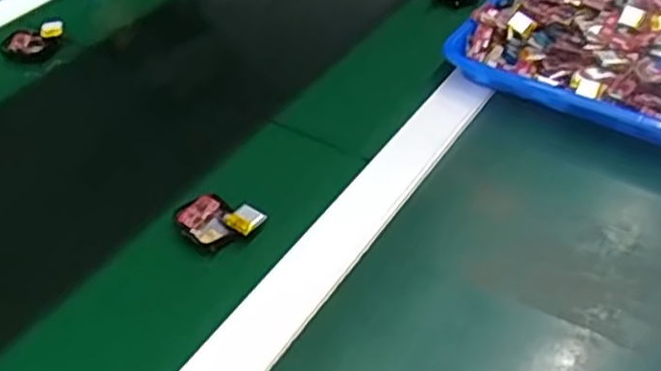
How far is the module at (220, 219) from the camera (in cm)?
49.6
